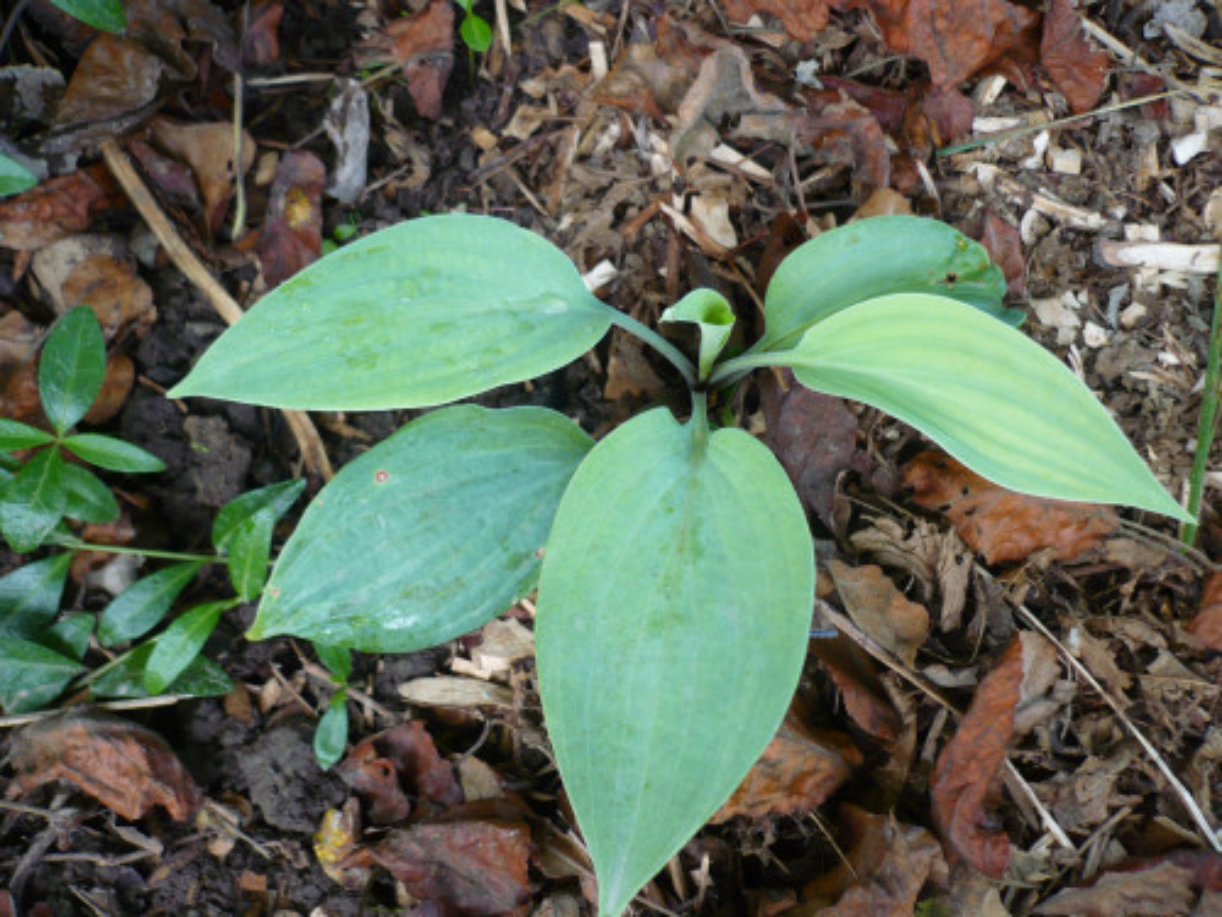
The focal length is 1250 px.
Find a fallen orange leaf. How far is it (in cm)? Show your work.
Position in the image: (1005, 512)
Edges: (905, 480), (1101, 541)
Apparent size = sqrt((1101 - 905)^2 + (541 - 480)^2) = 205 px
True size: about 6.8 cm
Distance from the camera = focal length * true size / apparent size = 1250 * 6.8 / 205 = 41.5 cm
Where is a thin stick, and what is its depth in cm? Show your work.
Position in the image: (208, 289)
Edges: (103, 140), (333, 475)
Apparent size = sqrt((333 - 103)^2 + (475 - 140)^2) = 406 px
True size: about 14.6 cm
Distance from the camera = focal length * true size / apparent size = 1250 * 14.6 / 406 = 45.0 cm
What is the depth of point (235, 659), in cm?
43.6
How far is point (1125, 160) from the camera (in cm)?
44.8
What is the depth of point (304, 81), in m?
0.466
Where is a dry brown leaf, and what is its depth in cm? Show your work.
Position in the image: (988, 751)
Edges: (956, 854), (1027, 634)
Apparent size = sqrt((1027 - 956)^2 + (854 - 634)^2) = 231 px
True size: about 7.3 cm
Distance from the camera = focal length * true size / apparent size = 1250 * 7.3 / 231 = 39.5 cm
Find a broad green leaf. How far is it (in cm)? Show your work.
Position in the image: (406, 324)
Edges: (172, 392), (582, 284)
Apparent size = sqrt((582 - 172)^2 + (392 - 284)^2) = 424 px
True size: about 11.9 cm
Distance from the camera = focal length * true size / apparent size = 1250 * 11.9 / 424 = 35.1 cm
